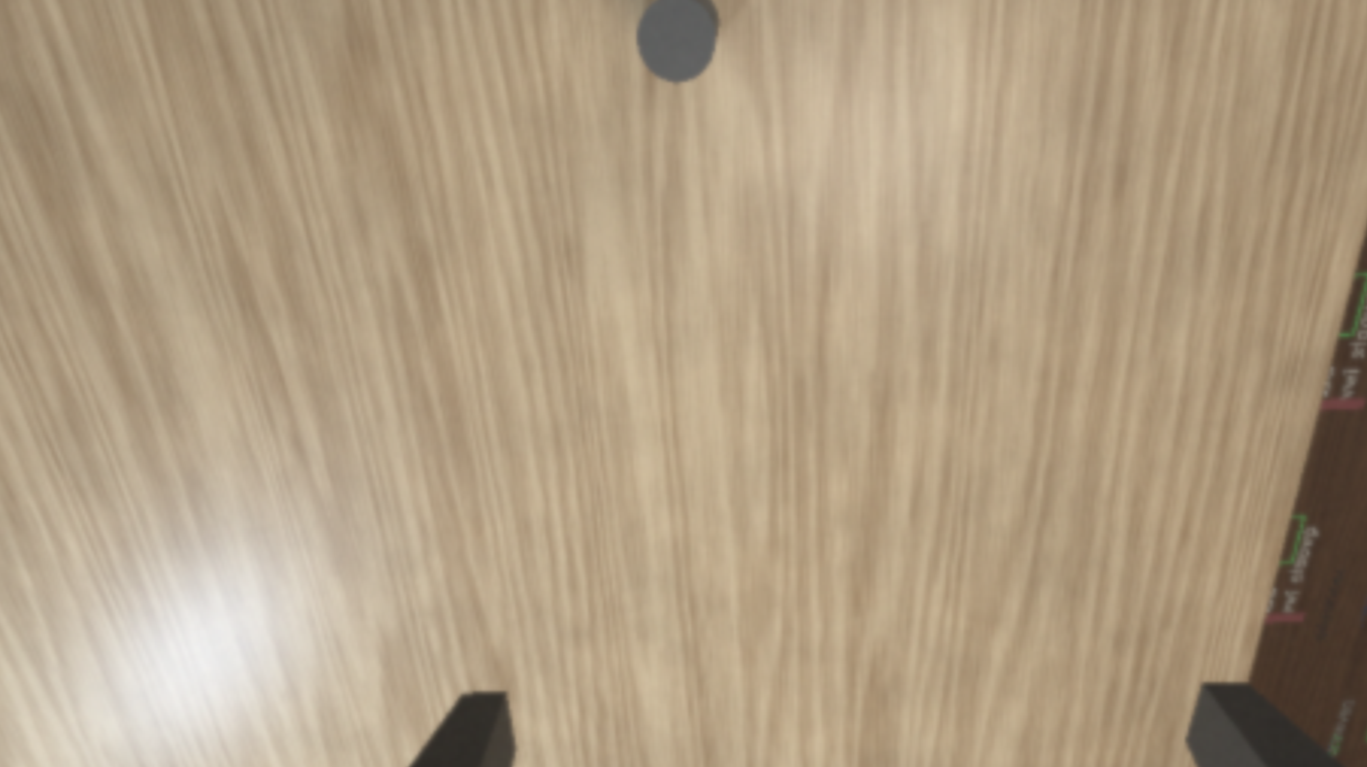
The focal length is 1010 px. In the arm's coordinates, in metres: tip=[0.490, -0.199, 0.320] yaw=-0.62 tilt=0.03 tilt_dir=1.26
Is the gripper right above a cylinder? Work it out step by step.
Cylinder: pixel (677, 34)
Going straight down, the gripper lands at: (763, 124)
Gap right in the picture ≈ -0.027 m
Gap up in the picture ≈ 0.036 m
Picture right, in the arm's axes = (cos(yaw), sin(yaw)) = (cos(-0.62), sin(-0.62)) = (0.814, -0.581)
Picture up, in the arm's axes = (-sin(yaw), cos(yaw)) = (0.581, 0.814)
Move = gap right · picture right + gap up · picture up = -0.027 · (0.814, -0.581) + 0.036 · (0.581, 0.814) = (-0.001, 0.045) m
Target = tip + move = (0.490, -0.199) + (-0.001, 0.045) = (0.489, -0.154) m
Length of the move = √((-0.001)² + 0.045²) = 0.045 m
Lined up (within 0.02 m)? 0.045 ≥ 0.02, so no
